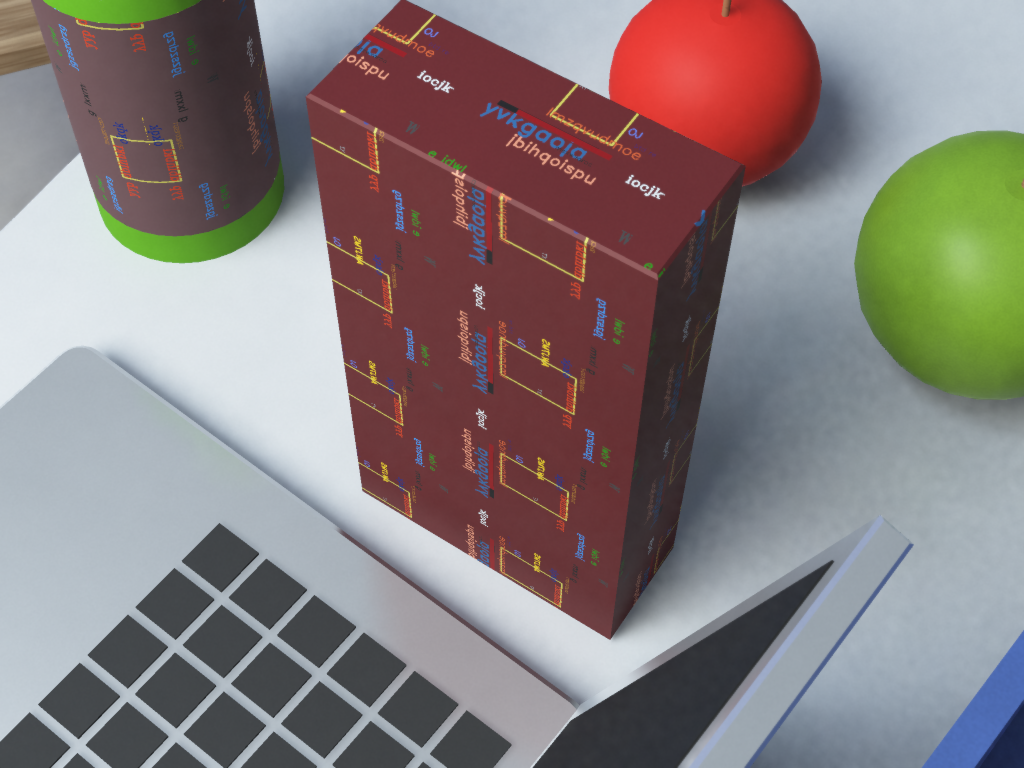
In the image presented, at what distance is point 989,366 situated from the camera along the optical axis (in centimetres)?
49.0

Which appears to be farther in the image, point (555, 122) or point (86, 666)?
point (86, 666)

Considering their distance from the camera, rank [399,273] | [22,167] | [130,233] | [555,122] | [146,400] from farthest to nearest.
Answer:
[22,167] → [130,233] → [146,400] → [399,273] → [555,122]

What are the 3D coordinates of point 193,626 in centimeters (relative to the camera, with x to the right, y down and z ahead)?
(-9.2, 7.0, 47.7)

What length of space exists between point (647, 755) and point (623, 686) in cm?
10.8

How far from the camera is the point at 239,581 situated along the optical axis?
0.485 meters

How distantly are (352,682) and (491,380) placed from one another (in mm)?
109

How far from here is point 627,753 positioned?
330 mm

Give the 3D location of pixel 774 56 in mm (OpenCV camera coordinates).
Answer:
(84, -105, 533)

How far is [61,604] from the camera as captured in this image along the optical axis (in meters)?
0.480

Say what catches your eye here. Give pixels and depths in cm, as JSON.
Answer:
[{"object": "box", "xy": [519, 305], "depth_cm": 37.7}]

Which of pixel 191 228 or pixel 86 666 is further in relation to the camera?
pixel 191 228

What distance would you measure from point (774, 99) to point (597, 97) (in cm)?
18.4

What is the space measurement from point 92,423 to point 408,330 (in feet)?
0.472

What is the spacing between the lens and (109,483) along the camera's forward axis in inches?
19.77

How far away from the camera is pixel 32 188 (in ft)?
5.282

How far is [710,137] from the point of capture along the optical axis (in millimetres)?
536

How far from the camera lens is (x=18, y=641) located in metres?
0.474
